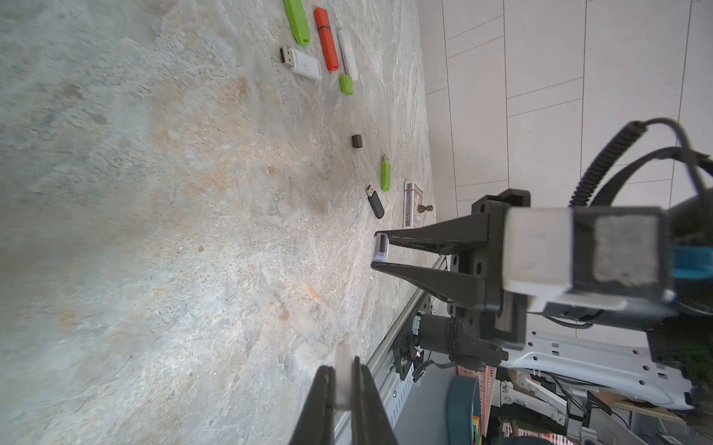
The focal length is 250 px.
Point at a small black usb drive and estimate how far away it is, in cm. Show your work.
Position in the image: (377, 207)
Endpoints: (367, 186), (382, 217)
Span in pixels = sqrt((382 - 367)^2 + (217 - 186)^2) = 34 px
Actual span ≈ 5.0 cm
Depth = focal length * actual span / span in pixels = 250 * 5.0 / 34 = 36.8 cm
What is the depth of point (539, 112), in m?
0.550
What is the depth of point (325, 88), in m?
0.278
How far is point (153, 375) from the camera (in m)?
0.142
